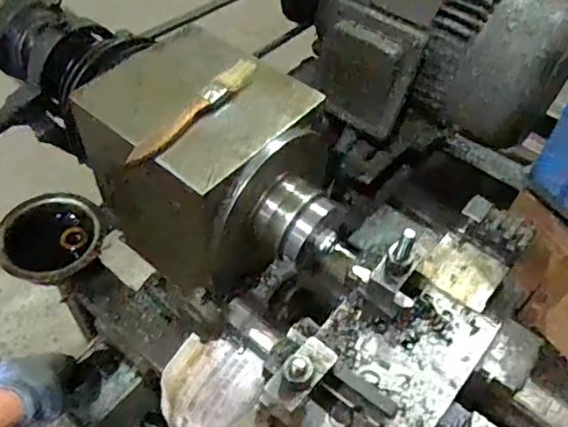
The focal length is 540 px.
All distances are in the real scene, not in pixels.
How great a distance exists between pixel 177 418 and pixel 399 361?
0.320 metres

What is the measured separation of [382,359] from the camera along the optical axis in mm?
437

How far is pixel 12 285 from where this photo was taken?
1456 mm

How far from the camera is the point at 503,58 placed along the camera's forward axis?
2.005 ft

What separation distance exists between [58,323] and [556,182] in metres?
1.305

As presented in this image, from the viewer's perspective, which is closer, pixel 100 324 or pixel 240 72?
pixel 240 72

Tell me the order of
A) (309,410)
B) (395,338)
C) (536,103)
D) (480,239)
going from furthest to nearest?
1. (536,103)
2. (480,239)
3. (395,338)
4. (309,410)

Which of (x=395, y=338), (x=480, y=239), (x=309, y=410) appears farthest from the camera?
(x=480, y=239)

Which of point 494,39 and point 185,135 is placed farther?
point 494,39

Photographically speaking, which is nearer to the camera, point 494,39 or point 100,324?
point 494,39

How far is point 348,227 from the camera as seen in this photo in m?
0.793

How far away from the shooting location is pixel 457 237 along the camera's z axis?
0.565 metres

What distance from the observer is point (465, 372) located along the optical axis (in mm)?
435

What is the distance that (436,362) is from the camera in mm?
439

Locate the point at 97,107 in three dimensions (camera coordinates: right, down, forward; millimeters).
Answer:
(-166, -94, 475)

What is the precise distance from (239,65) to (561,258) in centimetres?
39.7

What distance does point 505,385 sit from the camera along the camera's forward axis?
0.489 metres

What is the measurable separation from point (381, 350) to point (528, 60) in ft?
1.203

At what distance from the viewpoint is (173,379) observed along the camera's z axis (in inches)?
24.82

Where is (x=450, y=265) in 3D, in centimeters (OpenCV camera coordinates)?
(16.3, 5.1, 54.3)

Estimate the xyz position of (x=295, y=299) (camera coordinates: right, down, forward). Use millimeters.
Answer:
(14, 111, 703)

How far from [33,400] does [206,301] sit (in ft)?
0.684

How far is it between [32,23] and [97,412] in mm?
466
